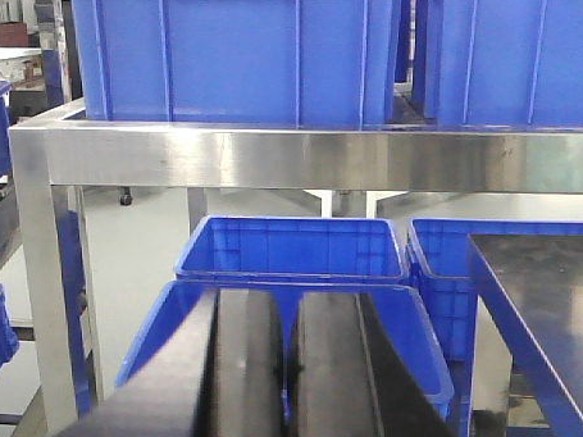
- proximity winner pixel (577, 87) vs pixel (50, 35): pixel (577, 87)
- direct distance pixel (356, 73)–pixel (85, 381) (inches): 16.8
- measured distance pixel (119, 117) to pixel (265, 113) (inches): 6.0
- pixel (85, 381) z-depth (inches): 26.2
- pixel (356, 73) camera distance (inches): 25.3
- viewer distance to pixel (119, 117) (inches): 25.4
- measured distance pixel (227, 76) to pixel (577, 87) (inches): 14.1
